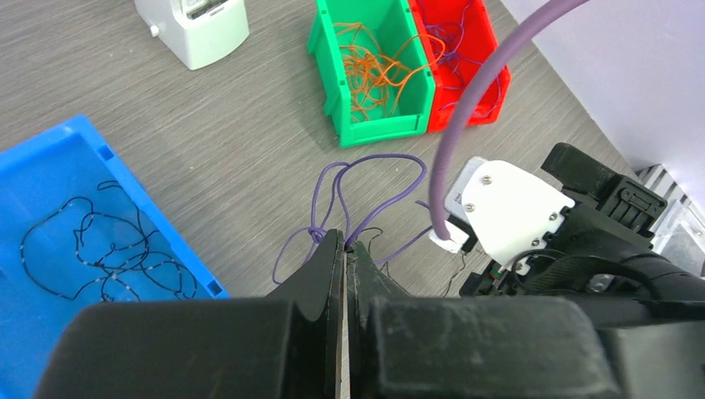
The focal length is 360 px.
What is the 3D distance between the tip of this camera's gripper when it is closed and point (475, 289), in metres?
0.158

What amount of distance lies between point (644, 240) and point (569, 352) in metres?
0.278

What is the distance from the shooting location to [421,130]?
1.523 feet

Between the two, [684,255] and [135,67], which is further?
[684,255]

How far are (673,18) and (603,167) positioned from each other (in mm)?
445

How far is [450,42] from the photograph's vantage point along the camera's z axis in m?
0.529

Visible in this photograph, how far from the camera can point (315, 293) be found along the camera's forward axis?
83 mm

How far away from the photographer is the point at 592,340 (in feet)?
0.108

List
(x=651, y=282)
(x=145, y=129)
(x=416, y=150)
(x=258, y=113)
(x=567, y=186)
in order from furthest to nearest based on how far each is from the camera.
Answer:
(x=416, y=150) → (x=258, y=113) → (x=145, y=129) → (x=567, y=186) → (x=651, y=282)

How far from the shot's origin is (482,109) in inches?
19.47

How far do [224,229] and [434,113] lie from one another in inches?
11.38

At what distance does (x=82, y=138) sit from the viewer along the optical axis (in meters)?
0.280

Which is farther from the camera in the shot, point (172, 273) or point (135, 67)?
point (135, 67)

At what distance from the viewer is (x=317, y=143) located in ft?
1.488

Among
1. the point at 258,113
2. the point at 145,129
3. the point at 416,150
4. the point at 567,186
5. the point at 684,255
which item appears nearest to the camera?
the point at 567,186

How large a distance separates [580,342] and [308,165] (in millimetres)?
422

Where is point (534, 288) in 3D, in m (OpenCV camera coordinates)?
(0.119, 0.057, 0.232)

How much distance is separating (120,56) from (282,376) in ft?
1.594

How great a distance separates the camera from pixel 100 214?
1.128 ft

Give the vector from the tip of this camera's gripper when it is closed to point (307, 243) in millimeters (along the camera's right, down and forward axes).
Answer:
(-50, 33, 272)

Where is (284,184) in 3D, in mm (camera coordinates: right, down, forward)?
(-81, -19, 429)

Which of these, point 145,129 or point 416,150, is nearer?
point 145,129

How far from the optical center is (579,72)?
0.630 meters

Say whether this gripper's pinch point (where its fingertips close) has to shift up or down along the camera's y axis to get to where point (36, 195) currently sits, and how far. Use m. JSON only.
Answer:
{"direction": "up", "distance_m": 0.022}

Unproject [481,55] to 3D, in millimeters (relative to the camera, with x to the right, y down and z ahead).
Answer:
(179, -201, 495)

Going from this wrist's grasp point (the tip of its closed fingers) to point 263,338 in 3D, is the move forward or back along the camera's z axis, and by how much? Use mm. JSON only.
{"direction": "back", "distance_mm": 117}
